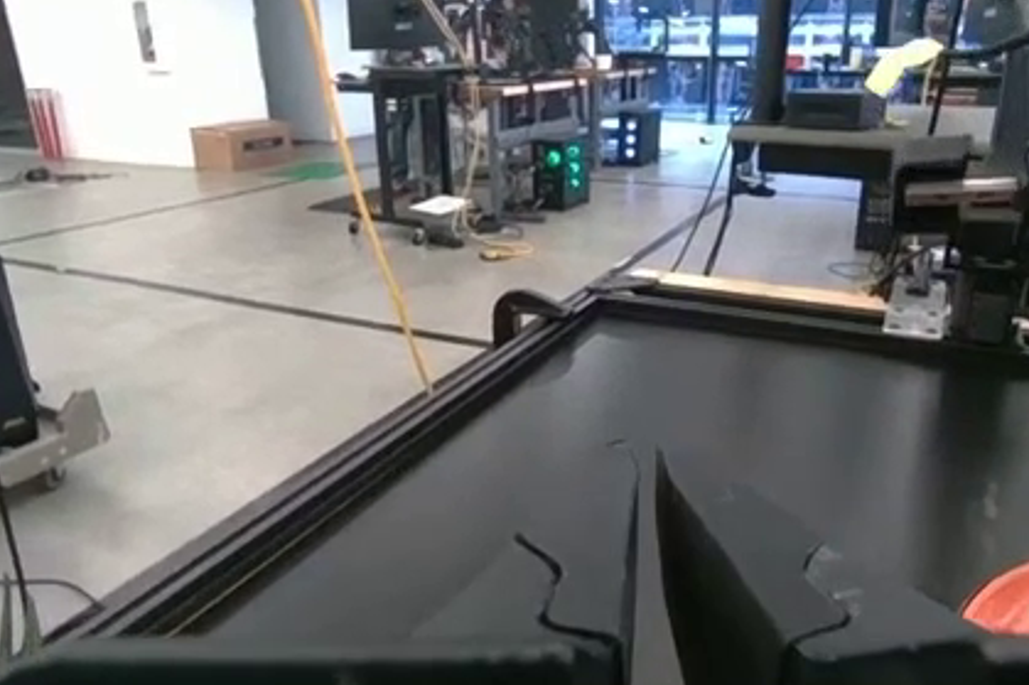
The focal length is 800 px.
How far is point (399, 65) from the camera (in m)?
4.944
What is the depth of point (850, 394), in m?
0.653
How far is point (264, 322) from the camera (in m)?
3.557
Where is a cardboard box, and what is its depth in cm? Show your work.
Pixel: (234, 146)
Endpoints: (195, 150), (291, 142)
Apparent size = √((291 − 195)² + (150 − 142)²) = 96 px
Physical size ≈ 72.9 cm
Depth = focal length × physical size / apparent size = 800 × 72.9 / 96 = 607.5 cm
